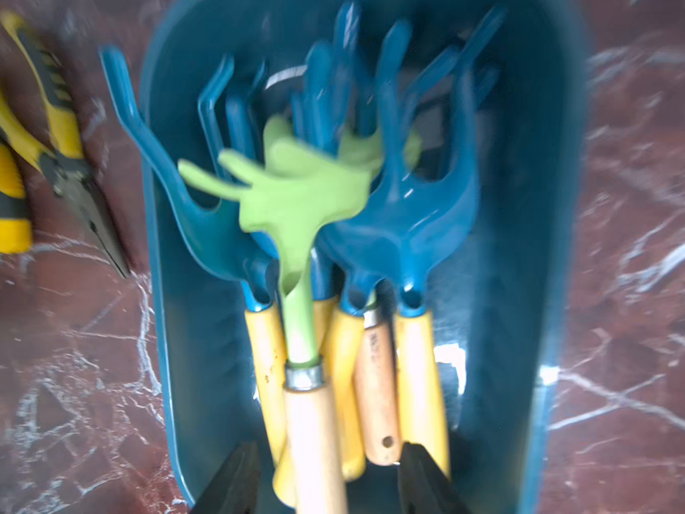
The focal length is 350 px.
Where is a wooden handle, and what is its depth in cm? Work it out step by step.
Position in the image: (312, 443)
Edge pixels: (294, 481), (341, 475)
Size in the image = sqrt((341 - 294)^2 + (481 - 475)^2) = 47 px
True size ≈ 2.0 cm
Depth = focal length * true size / size in the image = 350 * 2.0 / 47 = 14.9 cm
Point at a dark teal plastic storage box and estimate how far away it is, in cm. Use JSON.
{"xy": [258, 9], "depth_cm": 13.8}
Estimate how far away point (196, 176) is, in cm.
14.1
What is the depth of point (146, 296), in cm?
24.3
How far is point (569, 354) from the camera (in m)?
0.185
